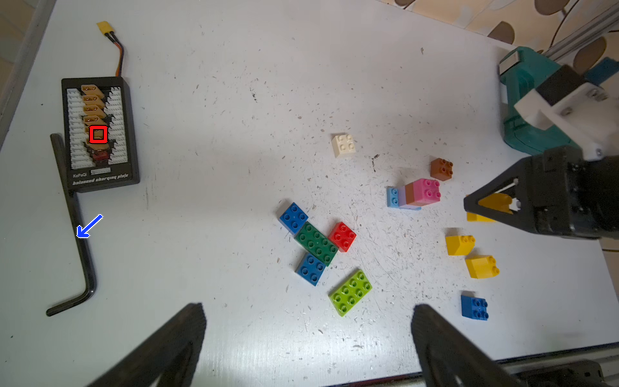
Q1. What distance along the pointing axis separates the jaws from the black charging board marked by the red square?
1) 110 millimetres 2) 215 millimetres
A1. 2)

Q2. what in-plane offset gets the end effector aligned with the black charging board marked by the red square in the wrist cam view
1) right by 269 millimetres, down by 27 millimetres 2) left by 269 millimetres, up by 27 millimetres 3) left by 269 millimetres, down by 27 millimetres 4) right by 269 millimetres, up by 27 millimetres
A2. 2)

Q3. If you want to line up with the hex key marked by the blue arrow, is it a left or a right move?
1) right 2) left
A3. 2)

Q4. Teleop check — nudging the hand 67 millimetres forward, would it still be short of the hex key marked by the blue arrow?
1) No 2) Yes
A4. 2)

